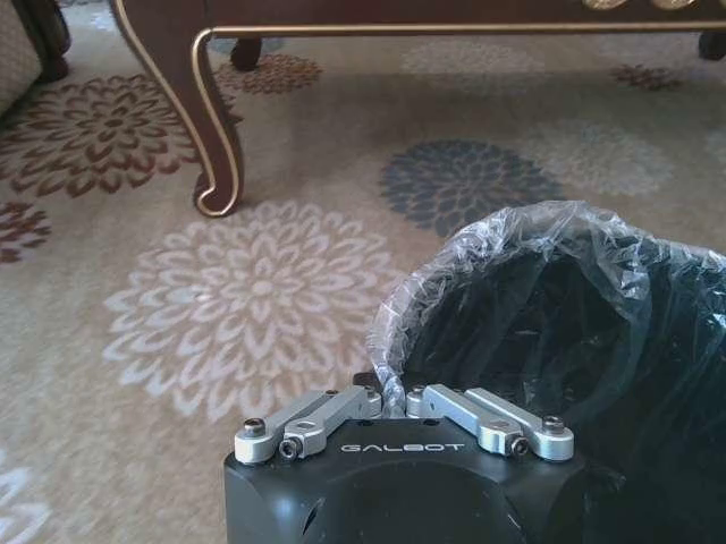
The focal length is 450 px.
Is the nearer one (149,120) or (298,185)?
(298,185)

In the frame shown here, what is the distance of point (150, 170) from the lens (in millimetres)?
912

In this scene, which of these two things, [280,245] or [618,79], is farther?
[618,79]

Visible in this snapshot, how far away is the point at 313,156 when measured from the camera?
38.10 inches

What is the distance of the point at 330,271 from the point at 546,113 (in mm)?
795

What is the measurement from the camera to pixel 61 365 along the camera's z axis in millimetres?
586

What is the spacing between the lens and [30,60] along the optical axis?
1069 millimetres

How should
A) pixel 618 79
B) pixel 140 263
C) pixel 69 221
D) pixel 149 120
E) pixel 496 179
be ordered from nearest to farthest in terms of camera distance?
pixel 140 263
pixel 69 221
pixel 496 179
pixel 149 120
pixel 618 79

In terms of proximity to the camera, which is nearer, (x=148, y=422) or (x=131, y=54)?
(x=148, y=422)

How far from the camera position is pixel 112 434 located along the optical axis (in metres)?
0.522

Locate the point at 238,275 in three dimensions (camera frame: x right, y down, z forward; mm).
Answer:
(-201, -4, 711)

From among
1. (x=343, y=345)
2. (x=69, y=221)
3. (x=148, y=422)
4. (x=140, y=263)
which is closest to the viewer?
(x=148, y=422)

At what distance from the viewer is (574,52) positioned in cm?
148.3

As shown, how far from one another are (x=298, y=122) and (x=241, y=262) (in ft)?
1.605

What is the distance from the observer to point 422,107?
116.0 cm

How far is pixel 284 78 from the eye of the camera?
1.261m

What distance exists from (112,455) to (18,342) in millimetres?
242

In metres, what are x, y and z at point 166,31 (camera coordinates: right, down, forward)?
(-0.267, -0.332, 0.593)

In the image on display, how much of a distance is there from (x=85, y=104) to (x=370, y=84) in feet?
2.412

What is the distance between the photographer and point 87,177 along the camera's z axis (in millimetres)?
888

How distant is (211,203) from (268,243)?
132 millimetres

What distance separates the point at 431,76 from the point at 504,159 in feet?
1.532

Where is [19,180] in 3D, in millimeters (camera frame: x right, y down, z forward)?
(-682, -193, 873)
